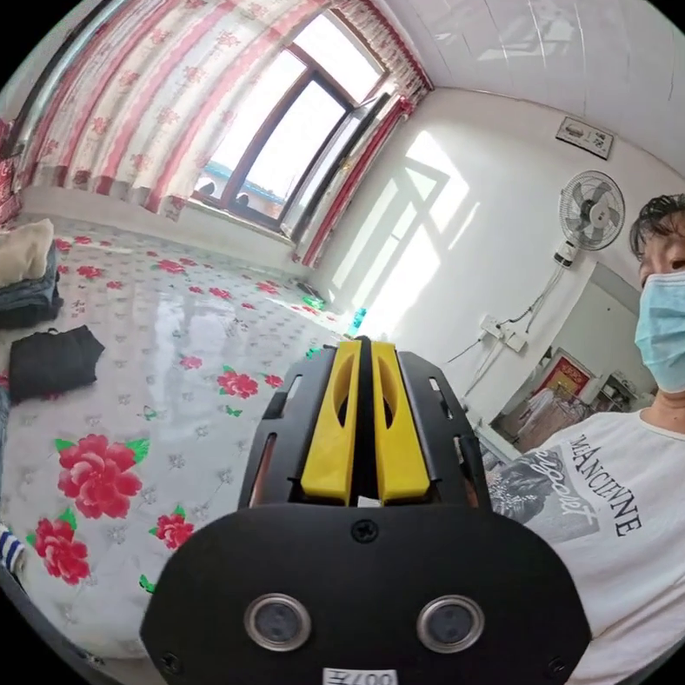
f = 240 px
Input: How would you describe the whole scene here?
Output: It is a bright room with an open window, patterned curtains and a broad surface covered in red flowers, with dark and light clothes lying at the left. A person in a white printed T-shirt and a blue face mask is on the right, near a wall-mounted fan. A gripper with yellow jaws fills the lower middle of the view.
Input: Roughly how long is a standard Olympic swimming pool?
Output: 50 metres
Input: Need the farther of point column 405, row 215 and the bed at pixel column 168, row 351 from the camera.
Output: point column 405, row 215
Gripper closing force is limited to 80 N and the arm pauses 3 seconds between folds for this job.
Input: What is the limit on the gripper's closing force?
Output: The closing force is limited to 80 N.
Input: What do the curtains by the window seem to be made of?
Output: They seem to be made of fabric.
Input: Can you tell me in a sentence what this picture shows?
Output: A black and yellow gripper is held out in a sunlit room with a flower-patterned surface, folded clothes and a person wearing a face mask.
